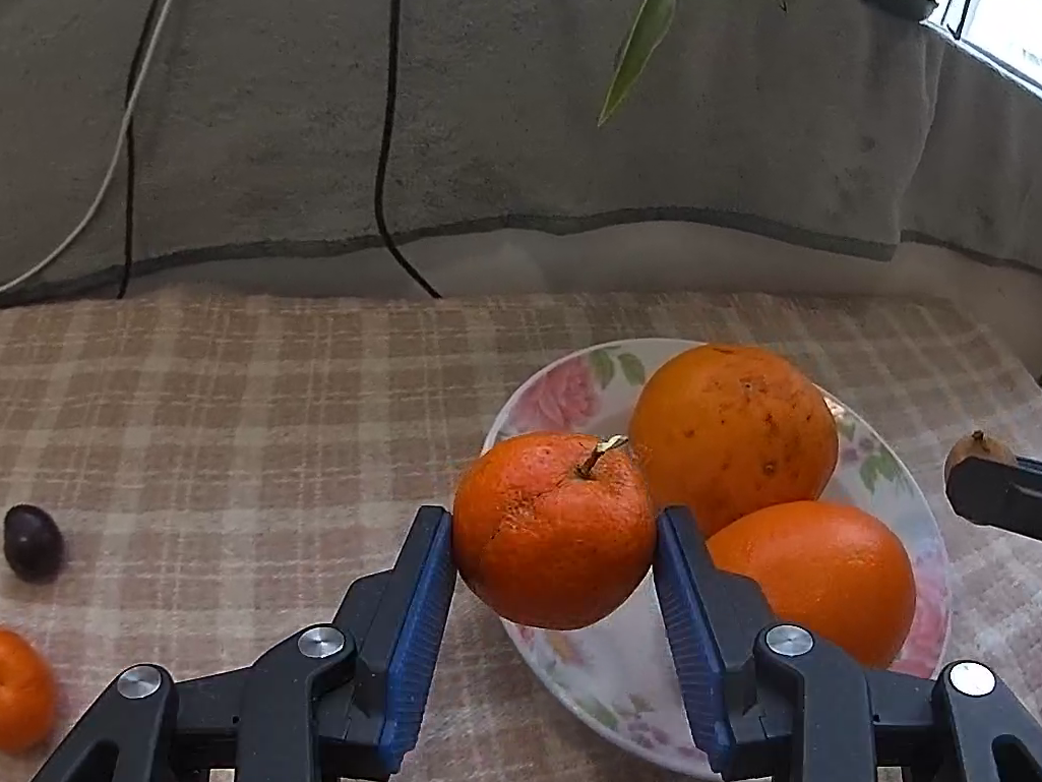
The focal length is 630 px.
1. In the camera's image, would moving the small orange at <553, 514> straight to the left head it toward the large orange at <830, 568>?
No
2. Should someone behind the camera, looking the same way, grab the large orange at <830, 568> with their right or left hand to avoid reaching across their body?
Right
